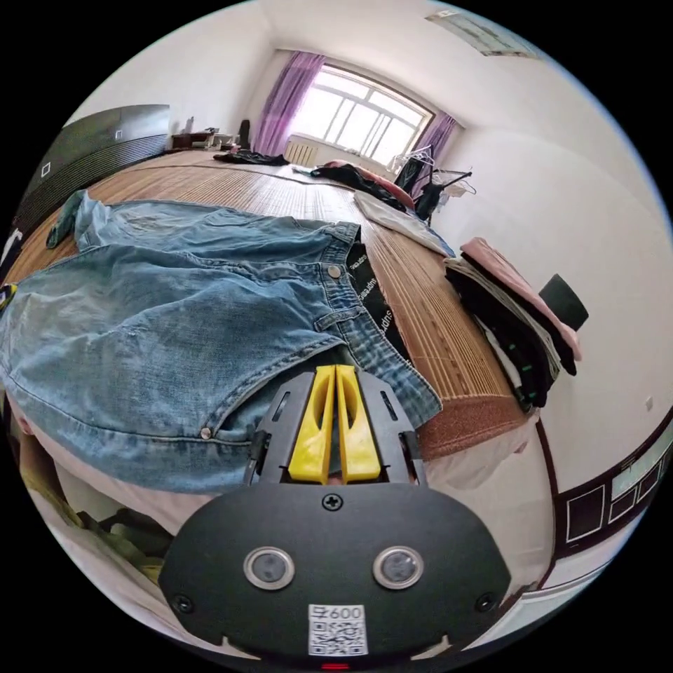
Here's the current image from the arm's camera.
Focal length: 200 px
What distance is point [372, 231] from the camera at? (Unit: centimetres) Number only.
61.2
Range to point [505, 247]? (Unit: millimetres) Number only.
2128
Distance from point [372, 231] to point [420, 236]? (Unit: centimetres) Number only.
39.7
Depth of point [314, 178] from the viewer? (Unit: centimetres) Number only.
104.3
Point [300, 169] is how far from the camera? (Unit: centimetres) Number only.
115.8
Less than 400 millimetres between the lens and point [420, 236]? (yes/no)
No
